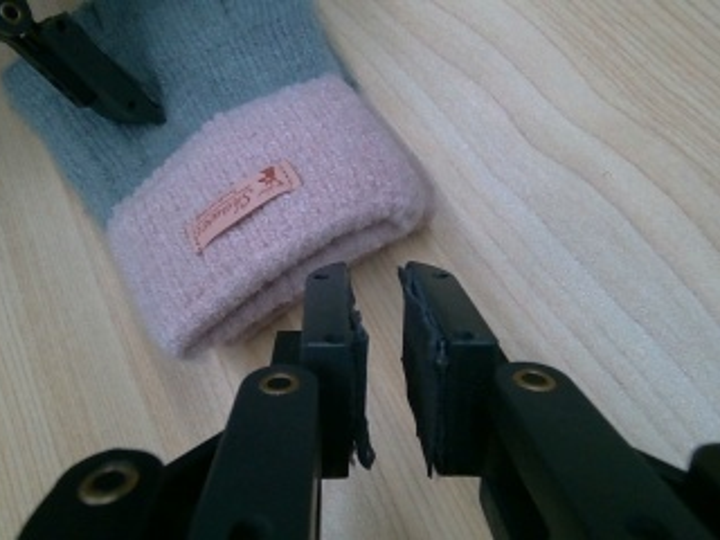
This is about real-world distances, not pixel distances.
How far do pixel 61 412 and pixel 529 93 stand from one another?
183 millimetres

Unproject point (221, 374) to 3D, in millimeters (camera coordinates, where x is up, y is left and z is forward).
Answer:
(-32, 42, 147)

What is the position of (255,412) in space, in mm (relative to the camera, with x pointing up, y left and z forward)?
(-18, 14, 63)

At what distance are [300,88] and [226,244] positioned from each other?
0.058 meters

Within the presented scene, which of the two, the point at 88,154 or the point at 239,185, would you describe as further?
the point at 88,154

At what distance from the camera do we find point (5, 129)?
188mm

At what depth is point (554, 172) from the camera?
0.153 metres

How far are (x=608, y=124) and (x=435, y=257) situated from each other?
0.226 ft

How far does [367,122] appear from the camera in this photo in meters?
0.148

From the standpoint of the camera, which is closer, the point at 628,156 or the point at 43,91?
the point at 628,156

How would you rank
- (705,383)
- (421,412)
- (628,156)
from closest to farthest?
(421,412) → (705,383) → (628,156)

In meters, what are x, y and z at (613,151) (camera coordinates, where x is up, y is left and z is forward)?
(0.036, -0.077, 0.153)

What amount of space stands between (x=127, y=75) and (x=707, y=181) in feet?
0.607

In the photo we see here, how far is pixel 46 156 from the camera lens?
181mm

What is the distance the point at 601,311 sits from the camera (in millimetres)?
139

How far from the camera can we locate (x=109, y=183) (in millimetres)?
167

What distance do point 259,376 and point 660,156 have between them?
0.141 metres

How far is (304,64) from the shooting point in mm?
168

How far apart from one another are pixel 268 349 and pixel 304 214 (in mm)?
45

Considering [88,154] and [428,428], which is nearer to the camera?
[428,428]

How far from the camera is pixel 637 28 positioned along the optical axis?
0.165 meters

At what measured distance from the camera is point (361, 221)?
0.437ft

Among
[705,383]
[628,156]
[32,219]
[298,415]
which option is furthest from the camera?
[32,219]
